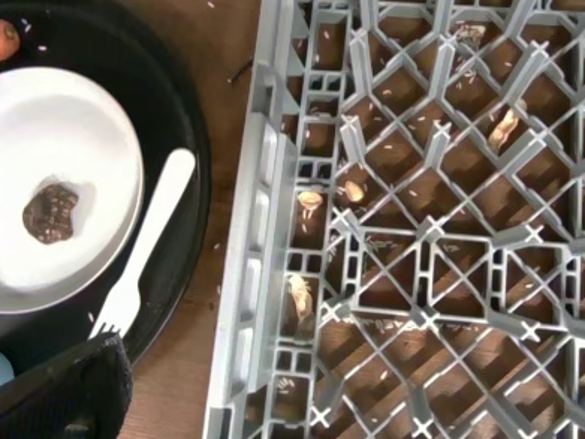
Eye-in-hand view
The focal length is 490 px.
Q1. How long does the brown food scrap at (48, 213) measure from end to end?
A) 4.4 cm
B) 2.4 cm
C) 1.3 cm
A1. A)

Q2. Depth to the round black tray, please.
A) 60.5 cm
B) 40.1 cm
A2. B)

